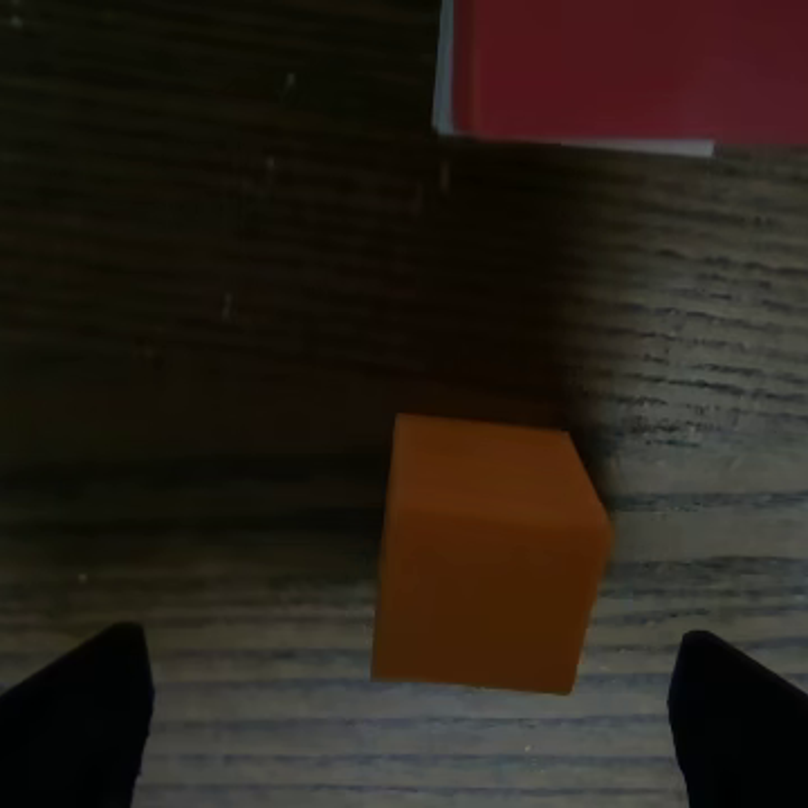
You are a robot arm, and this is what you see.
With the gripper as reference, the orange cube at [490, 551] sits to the right.
